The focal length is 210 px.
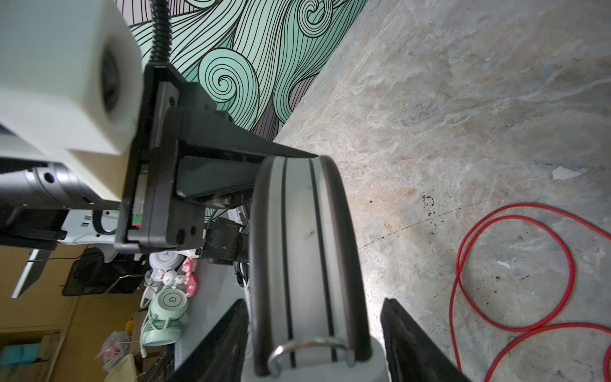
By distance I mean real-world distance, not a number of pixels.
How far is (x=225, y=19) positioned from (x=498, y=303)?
709 millimetres

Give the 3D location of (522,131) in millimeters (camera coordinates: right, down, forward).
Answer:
(264, -67, 273)

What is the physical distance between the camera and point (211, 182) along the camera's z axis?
0.117 metres

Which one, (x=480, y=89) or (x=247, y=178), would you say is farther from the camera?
(x=480, y=89)

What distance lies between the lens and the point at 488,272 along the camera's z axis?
25.3 cm

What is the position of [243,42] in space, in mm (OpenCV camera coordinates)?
(-182, -353, 557)

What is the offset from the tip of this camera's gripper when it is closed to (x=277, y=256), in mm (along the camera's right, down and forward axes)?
(-11, -29, -24)

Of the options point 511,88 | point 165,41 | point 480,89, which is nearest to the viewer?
point 165,41

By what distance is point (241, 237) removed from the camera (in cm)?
46.7

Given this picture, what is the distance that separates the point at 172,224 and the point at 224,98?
0.591 metres

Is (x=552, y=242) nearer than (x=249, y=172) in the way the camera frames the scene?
No

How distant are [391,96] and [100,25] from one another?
446 mm

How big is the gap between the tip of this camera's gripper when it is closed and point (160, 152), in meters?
0.110

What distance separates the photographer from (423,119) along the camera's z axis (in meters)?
0.368

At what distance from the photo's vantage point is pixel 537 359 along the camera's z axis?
0.210 m

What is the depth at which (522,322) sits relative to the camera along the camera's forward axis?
22.4cm

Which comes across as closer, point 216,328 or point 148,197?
point 216,328

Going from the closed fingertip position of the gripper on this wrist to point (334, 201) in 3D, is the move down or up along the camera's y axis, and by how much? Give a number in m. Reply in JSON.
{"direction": "up", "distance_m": 0.046}

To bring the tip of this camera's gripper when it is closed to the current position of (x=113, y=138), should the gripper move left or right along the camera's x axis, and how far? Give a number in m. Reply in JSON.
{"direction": "left", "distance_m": 0.064}

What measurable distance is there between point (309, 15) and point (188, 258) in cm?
79.2

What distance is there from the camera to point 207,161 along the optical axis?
118 mm

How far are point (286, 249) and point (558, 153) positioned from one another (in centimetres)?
34.1

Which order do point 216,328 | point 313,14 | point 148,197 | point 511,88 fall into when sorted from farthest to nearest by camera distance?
point 313,14 → point 511,88 → point 148,197 → point 216,328

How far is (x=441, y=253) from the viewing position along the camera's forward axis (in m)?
0.290

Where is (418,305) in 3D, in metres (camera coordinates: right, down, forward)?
(0.140, 0.147, 0.288)

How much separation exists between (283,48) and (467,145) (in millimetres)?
524

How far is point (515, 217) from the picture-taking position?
0.252 m
